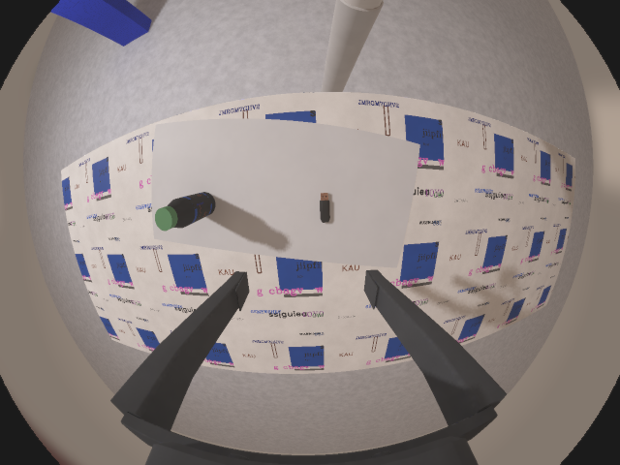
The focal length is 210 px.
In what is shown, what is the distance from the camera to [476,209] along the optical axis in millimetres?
347

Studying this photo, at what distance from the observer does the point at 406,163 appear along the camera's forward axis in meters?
0.33

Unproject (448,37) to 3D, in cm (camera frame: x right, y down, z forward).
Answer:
(98.3, -139.0, 81.0)

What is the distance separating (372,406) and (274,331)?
236.7 cm

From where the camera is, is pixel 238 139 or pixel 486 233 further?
pixel 486 233

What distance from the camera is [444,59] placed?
0.88m

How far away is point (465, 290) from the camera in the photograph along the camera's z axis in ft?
1.31

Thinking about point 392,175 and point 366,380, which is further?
point 366,380

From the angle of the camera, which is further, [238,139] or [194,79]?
[194,79]

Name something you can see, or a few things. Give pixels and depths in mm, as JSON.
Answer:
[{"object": "USB stick", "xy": [325, 207], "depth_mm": 337}, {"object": "bottle", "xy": [185, 211], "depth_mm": 250}]

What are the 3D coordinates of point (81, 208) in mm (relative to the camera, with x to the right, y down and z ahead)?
(-625, -65, 335)

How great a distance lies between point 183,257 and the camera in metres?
0.37

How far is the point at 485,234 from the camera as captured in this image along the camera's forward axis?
363 mm

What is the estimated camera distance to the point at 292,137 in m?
0.31

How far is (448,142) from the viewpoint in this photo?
0.31 meters

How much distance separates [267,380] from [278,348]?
161.1cm

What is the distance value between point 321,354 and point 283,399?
1.92 metres

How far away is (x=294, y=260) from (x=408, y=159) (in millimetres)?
268
